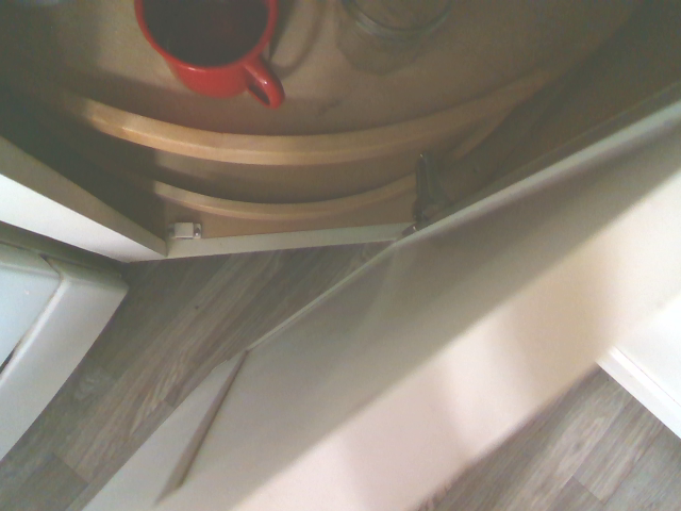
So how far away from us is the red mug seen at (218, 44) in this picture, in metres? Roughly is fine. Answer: 0.50 m
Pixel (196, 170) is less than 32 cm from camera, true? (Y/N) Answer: N
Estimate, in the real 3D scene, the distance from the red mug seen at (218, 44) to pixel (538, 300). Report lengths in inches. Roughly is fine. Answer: 17 in
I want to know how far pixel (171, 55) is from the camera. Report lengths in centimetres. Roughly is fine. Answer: 41 cm
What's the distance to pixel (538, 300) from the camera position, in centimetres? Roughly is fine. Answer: 12 cm
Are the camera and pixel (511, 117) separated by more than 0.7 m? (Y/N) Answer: Y
